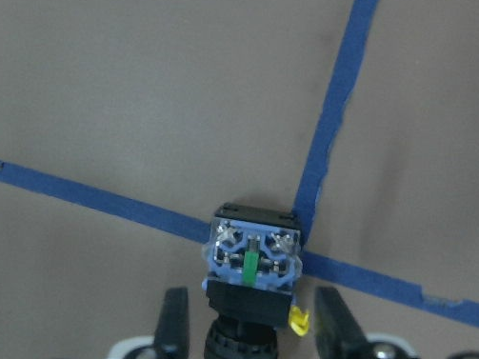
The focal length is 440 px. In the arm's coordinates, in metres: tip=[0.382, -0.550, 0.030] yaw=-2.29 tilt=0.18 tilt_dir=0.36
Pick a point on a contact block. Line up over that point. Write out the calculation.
Contact block: at (252, 259)
Going straight down, the gripper lands at: (251, 312)
Offset right in the image ≈ 0.001 m
Offset up in the image ≈ 0.021 m
Image right, in the arm's axes = (cos(yaw), sin(yaw)) = (cos(-2.29), sin(-2.29)) = (-0.659, -0.752)
Image up, in the arm's axes = (-sin(yaw), cos(yaw)) = (0.752, -0.659)
Move = offset right × image right + offset up × image up = 0.001 × (-0.659, -0.752) + 0.021 × (0.752, -0.659) = (0.015, -0.015) m
Target = tip + move = (0.382, -0.550) + (0.015, -0.015) = (0.397, -0.565) m
Length of the move = √(0.015² + (-0.015)²) = 0.021 m
Already lined up (within 0.02 m)? 0.021 ≥ 0.02, so no
